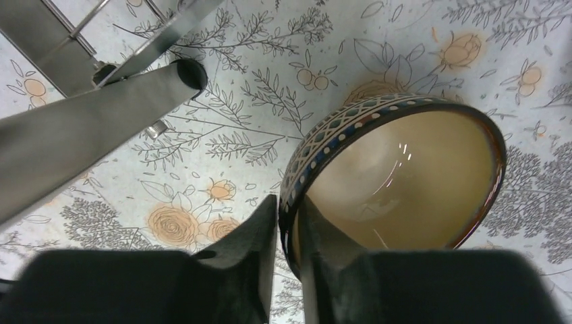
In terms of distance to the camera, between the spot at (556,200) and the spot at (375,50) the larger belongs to the spot at (556,200).
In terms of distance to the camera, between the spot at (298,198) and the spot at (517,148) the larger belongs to the spot at (517,148).
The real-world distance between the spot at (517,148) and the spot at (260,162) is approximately 16.7 centimetres.
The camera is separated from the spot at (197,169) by 20.4 centimetres.
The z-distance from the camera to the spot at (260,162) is 19.9 centimetres.
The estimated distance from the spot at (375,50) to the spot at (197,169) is 13.7 centimetres.
